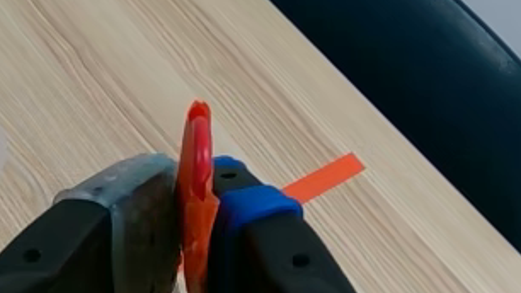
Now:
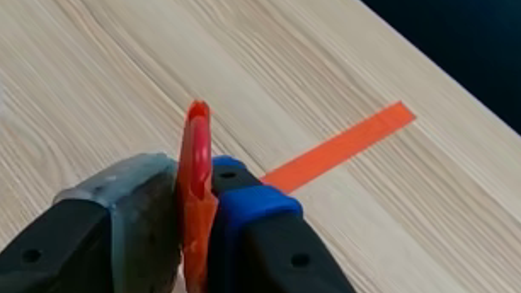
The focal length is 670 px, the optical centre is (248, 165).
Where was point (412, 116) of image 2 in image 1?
[362, 167]
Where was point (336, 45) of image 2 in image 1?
[298, 97]
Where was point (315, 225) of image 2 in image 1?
hidden
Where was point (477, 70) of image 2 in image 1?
[423, 125]
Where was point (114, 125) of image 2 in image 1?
[97, 165]
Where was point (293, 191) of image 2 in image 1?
hidden
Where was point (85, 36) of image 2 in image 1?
[74, 80]
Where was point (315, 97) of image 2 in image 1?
[277, 146]
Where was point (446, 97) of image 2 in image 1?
[393, 150]
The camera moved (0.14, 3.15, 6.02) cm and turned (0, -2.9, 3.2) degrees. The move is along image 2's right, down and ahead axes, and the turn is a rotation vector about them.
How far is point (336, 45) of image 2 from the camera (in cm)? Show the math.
Match in image 1: (298, 97)
Lens distortion: small
With the camera's turn undone = (298, 97) rotated by (0, 2.9, -3.2) degrees = (328, 93)
Shift in y = 93 - 45 = 48 px
Pixels from centre = 93 - 165 = -72 px
Depth = (focal length * move down - pixels from centre * move ahead) / shift = (670 * 3.15 - (-72) * 6.02) / 48 = (2110.5 - (-433.44)) / 48 = 2543.94 / 48 = 53.0 cm
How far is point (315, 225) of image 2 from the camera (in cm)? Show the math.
Match in image 1: hidden, so can't triangulate
Depth: about 42.2 cm
